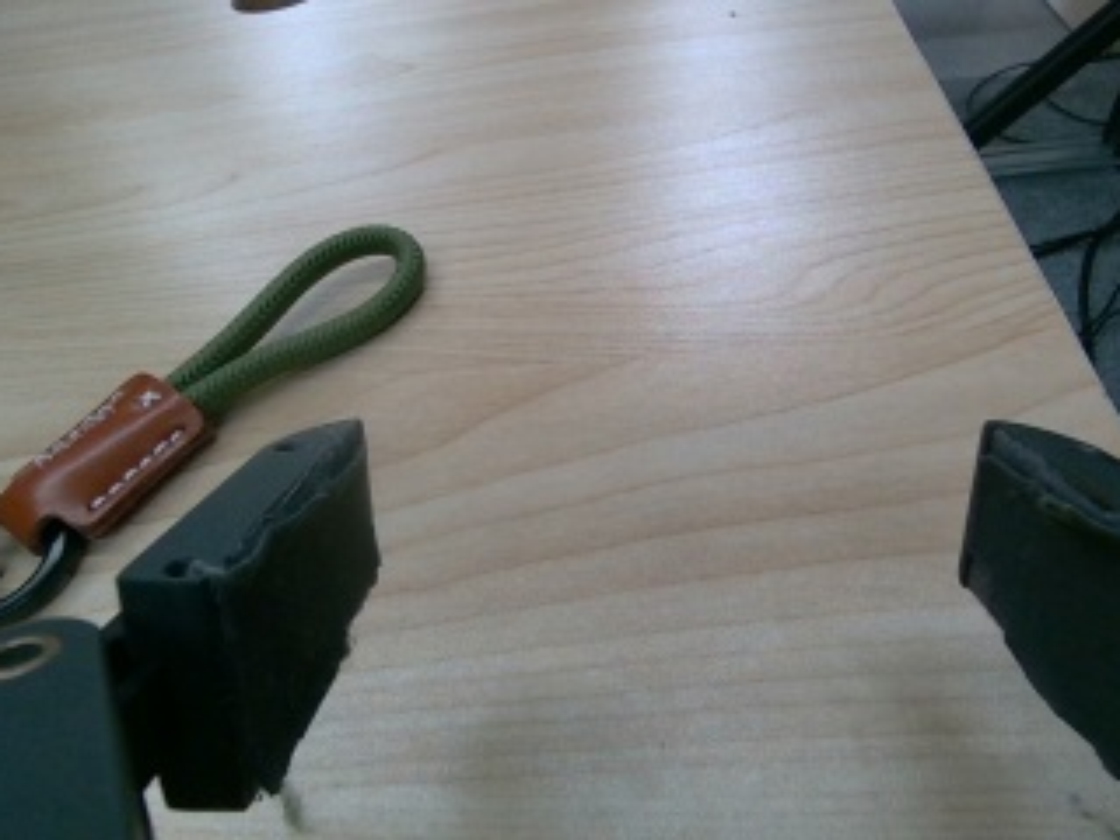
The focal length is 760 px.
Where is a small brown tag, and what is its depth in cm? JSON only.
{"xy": [82, 488], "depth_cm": 14.6}
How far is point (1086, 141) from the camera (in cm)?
119.8
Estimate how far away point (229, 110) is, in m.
0.271
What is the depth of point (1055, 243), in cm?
109.7
